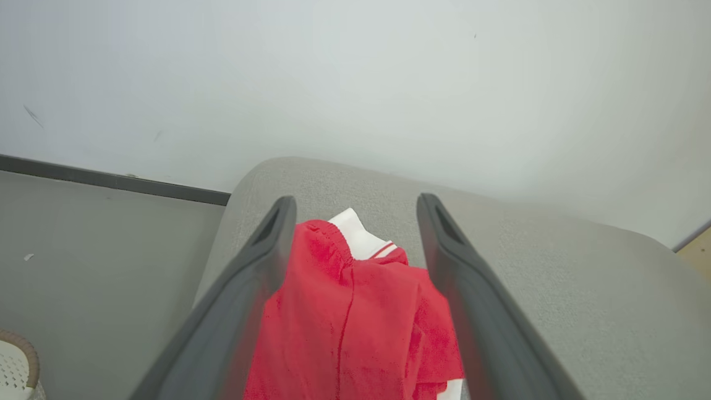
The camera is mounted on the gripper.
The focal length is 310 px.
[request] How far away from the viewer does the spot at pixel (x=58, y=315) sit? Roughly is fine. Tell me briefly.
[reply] Maybe 0.49 m.
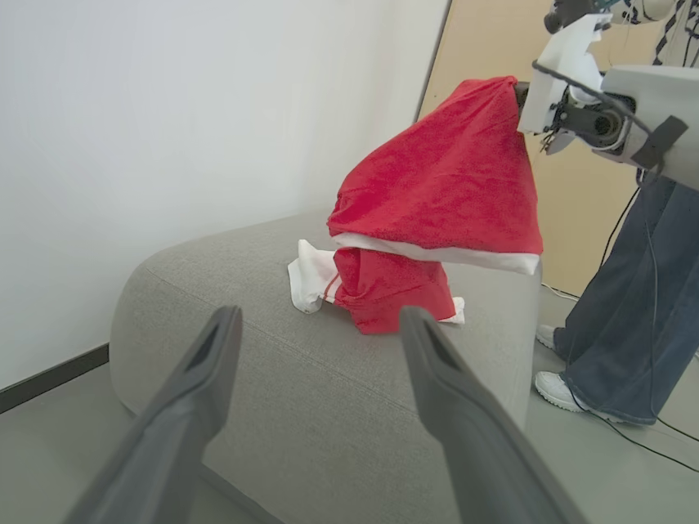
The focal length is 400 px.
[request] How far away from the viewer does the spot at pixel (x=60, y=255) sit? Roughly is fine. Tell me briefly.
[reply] Maybe 0.62 m.
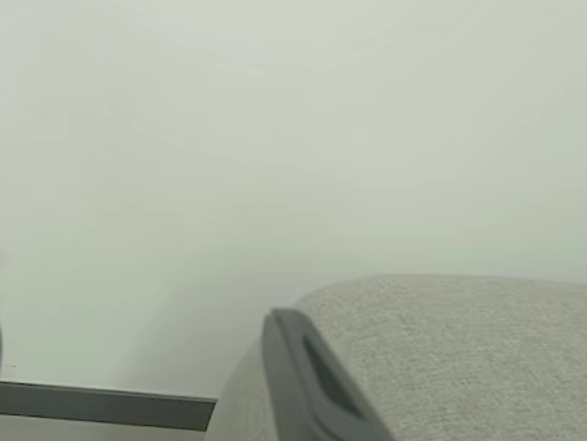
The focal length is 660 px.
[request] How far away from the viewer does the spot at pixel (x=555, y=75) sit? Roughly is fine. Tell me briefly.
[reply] Maybe 0.60 m.
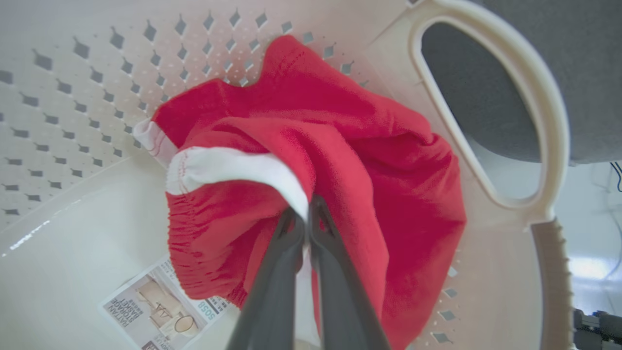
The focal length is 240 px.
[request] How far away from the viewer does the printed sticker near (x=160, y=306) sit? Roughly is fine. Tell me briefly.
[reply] Maybe 0.18 m.
